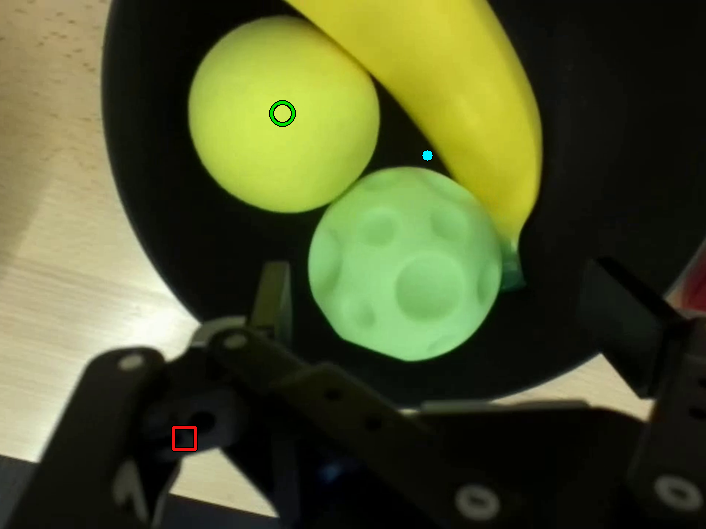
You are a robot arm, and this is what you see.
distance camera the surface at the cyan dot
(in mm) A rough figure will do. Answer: Approx. 204 millimeters
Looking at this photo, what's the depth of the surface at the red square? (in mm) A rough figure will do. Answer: Approx. 101 millimeters
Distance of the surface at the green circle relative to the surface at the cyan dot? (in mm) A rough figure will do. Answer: Approx. 76 millimeters
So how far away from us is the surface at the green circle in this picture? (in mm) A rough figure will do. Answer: Approx. 144 millimeters
